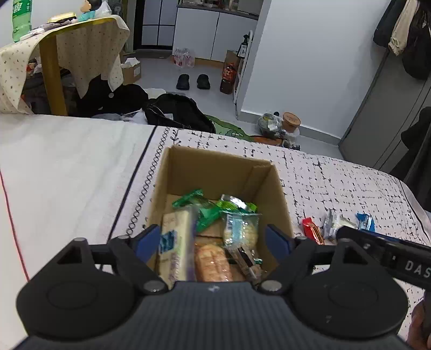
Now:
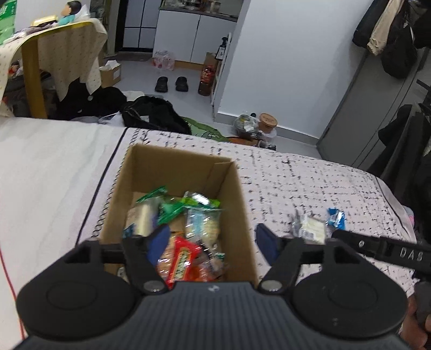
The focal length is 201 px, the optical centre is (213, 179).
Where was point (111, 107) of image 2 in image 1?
[133, 104]
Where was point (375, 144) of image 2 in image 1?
[397, 146]
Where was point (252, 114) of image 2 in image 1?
[275, 113]
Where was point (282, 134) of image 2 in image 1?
[305, 134]
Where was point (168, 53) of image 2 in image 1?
[188, 50]
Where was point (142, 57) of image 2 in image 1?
[161, 54]
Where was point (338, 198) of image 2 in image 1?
[366, 202]
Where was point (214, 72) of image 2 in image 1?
[235, 70]
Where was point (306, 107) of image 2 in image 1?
[329, 106]
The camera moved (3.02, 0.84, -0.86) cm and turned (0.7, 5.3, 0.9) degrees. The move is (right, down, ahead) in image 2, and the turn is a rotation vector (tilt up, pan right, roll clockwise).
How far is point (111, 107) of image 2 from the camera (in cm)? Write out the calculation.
Match in image 1: (133, 104)
Lens distortion: too large to triangulate
Estimated depth: about 109.6 cm
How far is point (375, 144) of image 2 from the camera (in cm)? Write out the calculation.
Match in image 1: (397, 146)
Lens distortion: too large to triangulate
Estimated depth: about 95.7 cm
